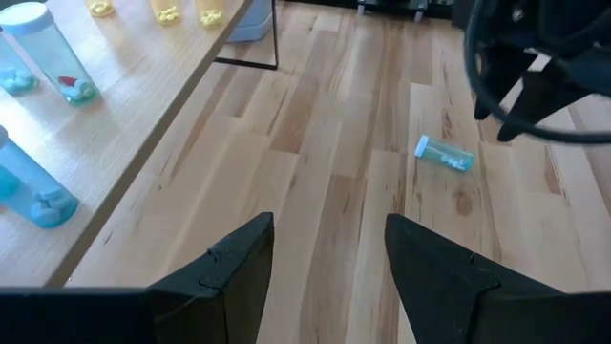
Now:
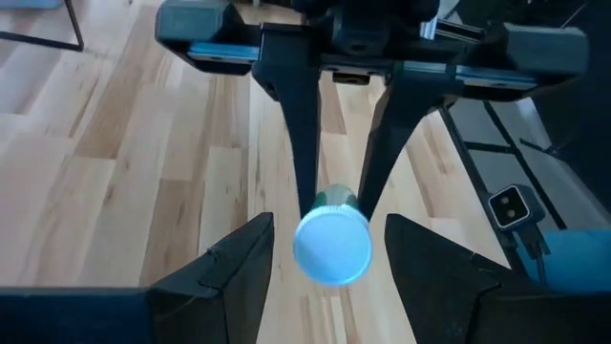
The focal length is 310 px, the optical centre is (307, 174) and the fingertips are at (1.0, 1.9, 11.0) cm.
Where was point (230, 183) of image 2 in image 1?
[389, 183]
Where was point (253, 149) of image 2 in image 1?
[411, 154]
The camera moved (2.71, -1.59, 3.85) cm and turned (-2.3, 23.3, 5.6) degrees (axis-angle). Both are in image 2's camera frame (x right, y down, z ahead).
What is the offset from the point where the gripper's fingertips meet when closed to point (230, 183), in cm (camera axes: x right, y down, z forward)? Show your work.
Match in image 1: (389, 183)
Lens distortion: small
Without the rotation = (389, 183) rotated by (2.3, -23.3, -5.6) degrees = (261, 169)
Disparity in x = 261 − 230 = 31 px
Pixels from centre = 261 − 307 = -46 px
Depth = (focal length × move right − pixels from centre × move ahead) ÷ disparity = (310 × 2.71 − (-46) × 3.85) ÷ 31 = (840.1 − (-177.1)) ÷ 31 = 1017.2 ÷ 31 = 32.8 cm
Right of the camera = (x − centre x) × depth ÷ focal length = (230 − 307) × 32.8 ÷ 310 = -8.1 cm
Down from the camera = (y − centre y) × depth ÷ focal length = (183 − 174) × 32.8 ÷ 310 = 1.0 cm
From the fingertips = (right, down, depth) − fingertips = (-8.1, 1.0, 32.8) − (1.0, 1.9, 11.0) = (-9.1, -0.9, 21.8) cm
Would the fingertips close on that exact spot? no
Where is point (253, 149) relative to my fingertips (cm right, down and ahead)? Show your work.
Match in image 1: (411, 154)
Lens distortion: small
Without the rotation = (411, 154) rotated by (2.3, -23.3, -5.6) degrees = (279, 139)
Disparity in x = 279 − 253 = 26 px
Pixels from centre = 279 − 307 = -28 px
Depth = (focal length × move right − pixels from centre × move ahead) ÷ disparity = (310 × 2.71 − (-28) × 3.85) ÷ 26 = (840.1 − (-107.8)) ÷ 26 = 947.9 ÷ 26 = 36.5 cm
Right of the camera = (x − centre x) × depth ÷ focal length = (253 − 307) × 36.5 ÷ 310 = -6.4 cm
Down from the camera = (y − centre y) × depth ÷ focal length = (149 − 174) × 36.5 ÷ 310 = -2.9 cm
From the fingertips = (right, down, depth) − fingertips = (-6.4, -2.9, 36.5) − (1.0, 1.9, 11.0) = (-7.4, -4.8, 25.5) cm
Would the fingertips close on that exact spot? no
